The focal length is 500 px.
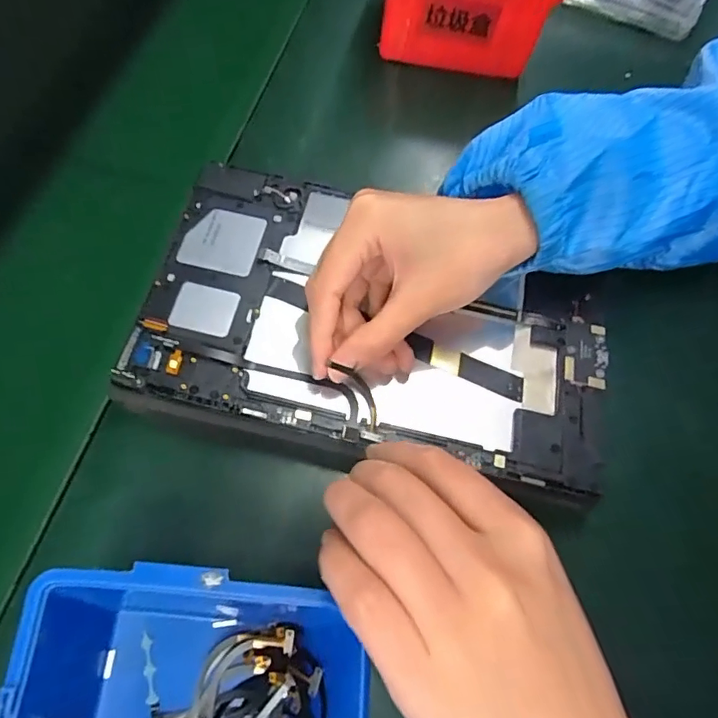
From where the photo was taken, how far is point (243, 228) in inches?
11.42

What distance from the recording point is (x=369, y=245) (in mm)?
225

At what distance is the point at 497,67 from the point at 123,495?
15.57 inches

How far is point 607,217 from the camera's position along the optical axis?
25.2 cm

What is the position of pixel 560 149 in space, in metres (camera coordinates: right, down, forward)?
(0.094, -0.099, 0.245)

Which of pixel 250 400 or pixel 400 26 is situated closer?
pixel 250 400

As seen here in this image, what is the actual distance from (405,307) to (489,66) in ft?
0.871

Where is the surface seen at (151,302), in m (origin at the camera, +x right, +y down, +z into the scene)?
(-0.113, -0.030, 0.264)

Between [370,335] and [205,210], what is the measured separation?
0.443 ft

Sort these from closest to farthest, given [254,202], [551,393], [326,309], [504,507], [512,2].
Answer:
[504,507] < [326,309] < [551,393] < [254,202] < [512,2]

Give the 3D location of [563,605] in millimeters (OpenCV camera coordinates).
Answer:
(61, 75, 157)

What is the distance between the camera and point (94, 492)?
24.7 cm

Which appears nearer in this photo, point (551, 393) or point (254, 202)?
point (551, 393)

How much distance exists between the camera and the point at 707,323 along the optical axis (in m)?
0.335

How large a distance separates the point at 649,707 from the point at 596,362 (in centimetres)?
18.0

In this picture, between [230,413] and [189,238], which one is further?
[189,238]

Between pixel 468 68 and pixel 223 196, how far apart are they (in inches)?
9.12

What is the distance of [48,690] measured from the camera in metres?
0.206

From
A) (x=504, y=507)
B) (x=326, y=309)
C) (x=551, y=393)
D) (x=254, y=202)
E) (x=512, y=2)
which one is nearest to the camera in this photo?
(x=504, y=507)

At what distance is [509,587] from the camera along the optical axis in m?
0.154

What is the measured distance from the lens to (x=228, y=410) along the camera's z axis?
0.244m

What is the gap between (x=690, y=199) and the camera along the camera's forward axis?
0.269 metres

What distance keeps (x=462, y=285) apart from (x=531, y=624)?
0.141 m
